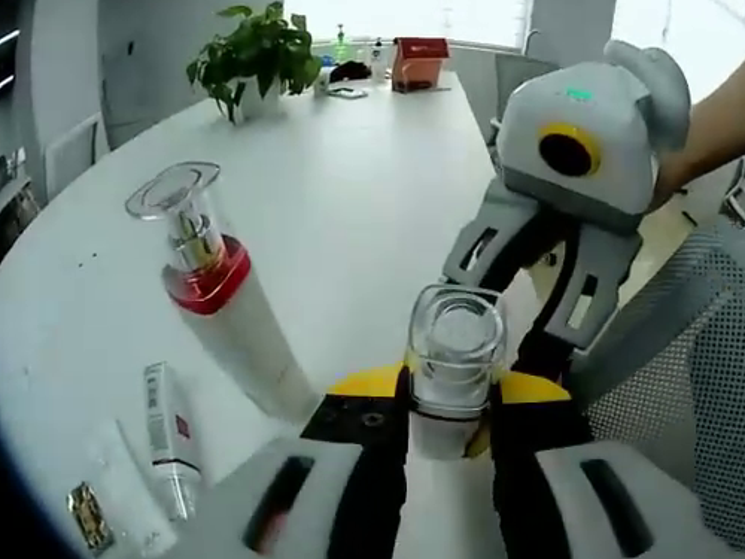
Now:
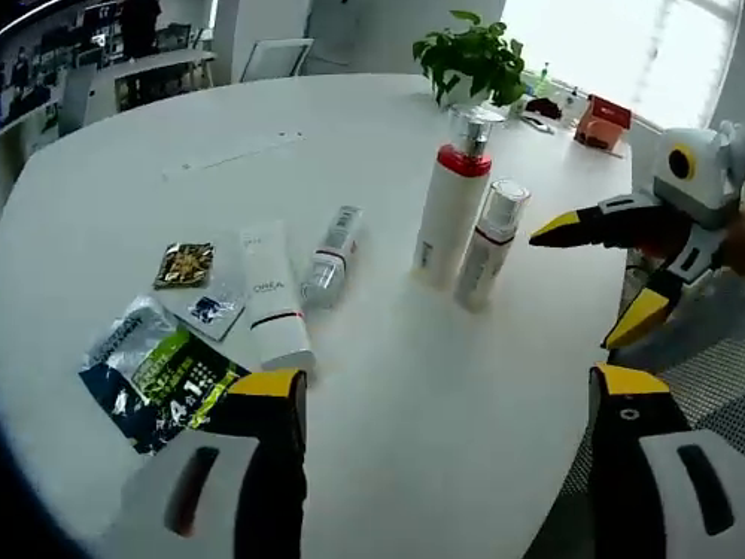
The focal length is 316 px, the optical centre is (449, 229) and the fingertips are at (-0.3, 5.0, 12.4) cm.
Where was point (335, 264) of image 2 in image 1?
[176, 474]
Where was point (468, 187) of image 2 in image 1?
[224, 320]
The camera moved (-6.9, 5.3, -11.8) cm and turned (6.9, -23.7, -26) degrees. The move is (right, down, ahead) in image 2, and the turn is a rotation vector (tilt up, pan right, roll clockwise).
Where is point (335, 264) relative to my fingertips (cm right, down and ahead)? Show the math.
Same point in image 1: (176, 474)
Lens distortion: too large to triangulate
Estimated depth ≈ 26.1 cm
Right of the camera ≈ -9.9 cm
Down from the camera ≈ 3.1 cm
Offset = (right, down, depth) - fingertips = (-9.9, 3.1, 26.1) - (-0.3, 5.0, 12.4) = (-9.6, -1.9, 13.7) cm
Between the fingers? no
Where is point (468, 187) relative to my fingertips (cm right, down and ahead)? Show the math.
Same point in image 1: (224, 320)
Lens distortion: too large to triangulate
Estimated depth ≈ 25.0 cm
Right of the camera = (x - centre x) × depth / focal length = (468 - 449) × 25.0 / 316 = 1.5 cm
Down from the camera = (y - centre y) × depth / focal length = (187 - 229) × 25.0 / 316 = -3.3 cm
Offset = (right, down, depth) - fingertips = (1.5, -3.3, 25.0) - (-0.3, 5.0, 12.4) = (1.8, -8.3, 12.6) cm
Between the fingers? no
